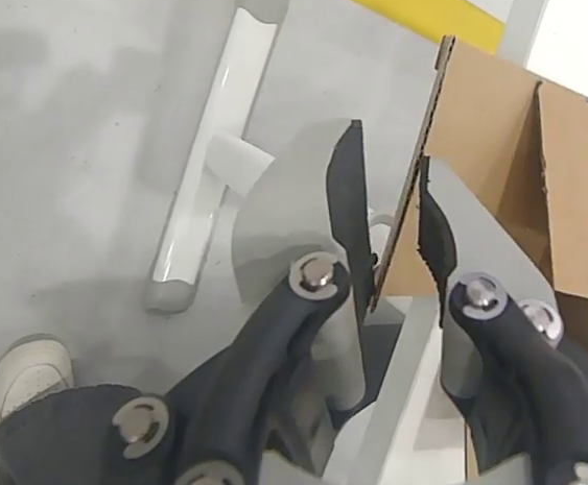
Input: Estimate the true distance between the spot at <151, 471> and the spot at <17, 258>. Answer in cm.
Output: ~71.2 centimeters.
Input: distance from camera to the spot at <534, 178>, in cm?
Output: ~15.8 centimeters.
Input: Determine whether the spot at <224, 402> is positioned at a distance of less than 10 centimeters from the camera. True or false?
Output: True.
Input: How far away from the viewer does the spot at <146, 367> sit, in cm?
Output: ~83.6 centimeters.
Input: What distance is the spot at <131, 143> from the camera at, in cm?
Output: ~70.7 centimeters.
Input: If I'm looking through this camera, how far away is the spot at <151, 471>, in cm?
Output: ~7.5 centimeters.
